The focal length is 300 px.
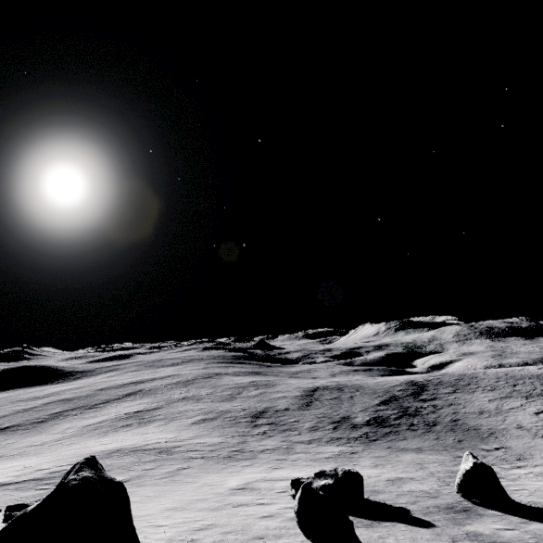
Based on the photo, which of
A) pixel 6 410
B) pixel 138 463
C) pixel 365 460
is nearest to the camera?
pixel 138 463

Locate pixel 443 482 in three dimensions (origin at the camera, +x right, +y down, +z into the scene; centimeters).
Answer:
(1120, 1383, 1929)

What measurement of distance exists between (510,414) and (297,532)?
40.1m

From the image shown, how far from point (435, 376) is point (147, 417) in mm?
54931

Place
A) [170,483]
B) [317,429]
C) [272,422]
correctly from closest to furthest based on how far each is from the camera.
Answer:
[170,483] → [317,429] → [272,422]

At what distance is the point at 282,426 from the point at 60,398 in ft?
217

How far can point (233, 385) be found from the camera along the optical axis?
2616 inches

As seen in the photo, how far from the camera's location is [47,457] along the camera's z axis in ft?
90.3

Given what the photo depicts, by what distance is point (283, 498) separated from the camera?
1492 cm

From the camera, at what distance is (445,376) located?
197ft

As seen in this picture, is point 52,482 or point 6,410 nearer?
point 52,482

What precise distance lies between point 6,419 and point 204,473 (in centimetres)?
6190

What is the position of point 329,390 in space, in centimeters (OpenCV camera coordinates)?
(1074, 2231, 5487)

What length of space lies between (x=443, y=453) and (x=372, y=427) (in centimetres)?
849

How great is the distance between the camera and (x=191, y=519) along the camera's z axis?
11695 mm

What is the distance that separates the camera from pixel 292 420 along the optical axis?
127 ft

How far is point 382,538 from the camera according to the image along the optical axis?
10139 millimetres

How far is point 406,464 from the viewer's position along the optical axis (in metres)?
24.3

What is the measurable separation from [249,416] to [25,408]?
194 ft

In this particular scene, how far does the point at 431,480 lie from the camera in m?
19.8

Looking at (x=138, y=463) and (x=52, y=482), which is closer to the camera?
(x=52, y=482)

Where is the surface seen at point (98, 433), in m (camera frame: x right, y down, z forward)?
(-23.57, 22.27, 40.58)

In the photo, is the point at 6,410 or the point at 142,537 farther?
the point at 6,410
